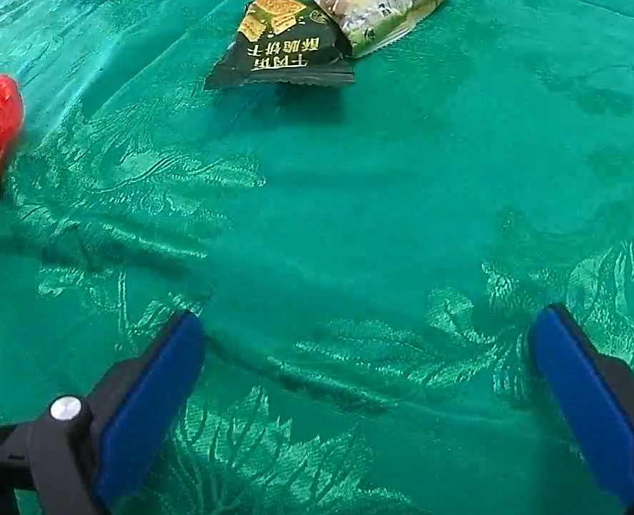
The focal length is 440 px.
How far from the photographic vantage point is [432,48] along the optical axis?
0.577 feet

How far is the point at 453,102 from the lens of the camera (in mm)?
156

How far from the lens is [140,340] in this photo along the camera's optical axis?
0.12m

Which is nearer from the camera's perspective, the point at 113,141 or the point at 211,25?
the point at 113,141

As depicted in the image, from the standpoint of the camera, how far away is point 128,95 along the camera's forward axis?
0.18 meters

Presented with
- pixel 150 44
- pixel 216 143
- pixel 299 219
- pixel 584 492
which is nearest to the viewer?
pixel 584 492

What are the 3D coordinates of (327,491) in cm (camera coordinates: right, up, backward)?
(0.1, -5.5, -9.3)

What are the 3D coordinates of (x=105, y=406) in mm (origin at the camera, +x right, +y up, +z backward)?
(-42, -30, -76)

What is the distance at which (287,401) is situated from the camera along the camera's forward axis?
10.5 centimetres

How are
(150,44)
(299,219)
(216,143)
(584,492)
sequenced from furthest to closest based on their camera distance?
(150,44)
(216,143)
(299,219)
(584,492)

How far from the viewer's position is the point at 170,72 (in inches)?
7.31

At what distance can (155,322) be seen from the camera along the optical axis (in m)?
0.12

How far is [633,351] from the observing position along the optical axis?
9.7 cm

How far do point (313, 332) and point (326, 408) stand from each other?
0.02 metres

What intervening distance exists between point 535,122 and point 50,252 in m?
0.19

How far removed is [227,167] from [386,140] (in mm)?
57

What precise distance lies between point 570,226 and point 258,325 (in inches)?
3.88

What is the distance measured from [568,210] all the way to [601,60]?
0.10 m

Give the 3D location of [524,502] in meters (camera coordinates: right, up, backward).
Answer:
(0.047, -0.060, -0.084)

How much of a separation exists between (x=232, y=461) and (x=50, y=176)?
0.14m

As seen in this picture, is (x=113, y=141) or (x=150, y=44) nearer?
(x=113, y=141)

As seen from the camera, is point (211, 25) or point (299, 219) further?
point (211, 25)

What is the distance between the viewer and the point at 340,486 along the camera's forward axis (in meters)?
0.09
